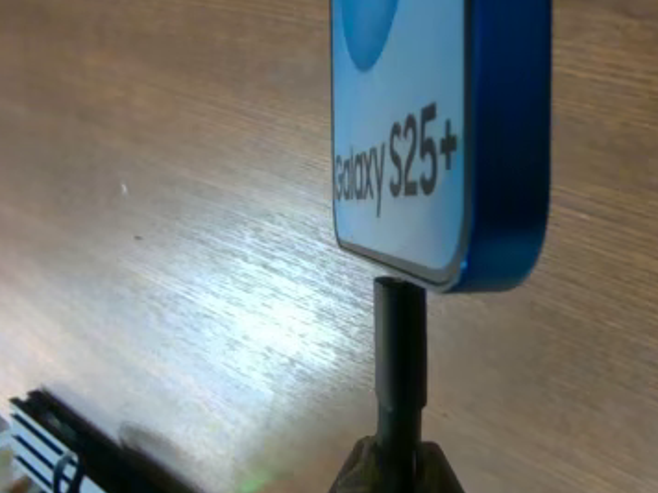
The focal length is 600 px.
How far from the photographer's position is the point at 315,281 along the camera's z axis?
28.7 cm

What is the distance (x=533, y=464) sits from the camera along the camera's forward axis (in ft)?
0.750

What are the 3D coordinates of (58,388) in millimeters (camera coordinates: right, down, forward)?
(-203, 108, 484)

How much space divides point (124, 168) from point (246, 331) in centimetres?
12.5

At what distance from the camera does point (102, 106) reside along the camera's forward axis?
1.217 ft

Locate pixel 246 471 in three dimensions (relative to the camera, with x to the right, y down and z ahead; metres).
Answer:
(-0.045, 0.129, 0.351)

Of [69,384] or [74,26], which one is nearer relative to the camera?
[74,26]

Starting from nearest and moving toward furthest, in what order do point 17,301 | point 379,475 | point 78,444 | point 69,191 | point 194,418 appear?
1. point 379,475
2. point 194,418
3. point 69,191
4. point 78,444
5. point 17,301

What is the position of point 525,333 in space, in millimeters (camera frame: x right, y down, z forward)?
(75, 33, 220)

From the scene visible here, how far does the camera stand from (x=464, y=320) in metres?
0.238

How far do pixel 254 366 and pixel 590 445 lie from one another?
0.589 ft

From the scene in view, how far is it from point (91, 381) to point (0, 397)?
0.540ft

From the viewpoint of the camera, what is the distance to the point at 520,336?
22.2 centimetres

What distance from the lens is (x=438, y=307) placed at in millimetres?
244

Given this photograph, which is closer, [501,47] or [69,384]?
[501,47]

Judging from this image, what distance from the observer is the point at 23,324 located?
1.641 ft

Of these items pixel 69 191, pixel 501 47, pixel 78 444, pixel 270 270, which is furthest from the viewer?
pixel 78 444

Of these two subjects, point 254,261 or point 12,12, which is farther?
point 12,12

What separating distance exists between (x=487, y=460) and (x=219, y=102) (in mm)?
210

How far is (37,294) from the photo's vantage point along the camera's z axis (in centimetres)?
47.4

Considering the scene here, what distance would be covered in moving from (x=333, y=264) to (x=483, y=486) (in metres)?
0.117

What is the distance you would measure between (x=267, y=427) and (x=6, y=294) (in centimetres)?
28.9

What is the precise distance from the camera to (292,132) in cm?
27.8
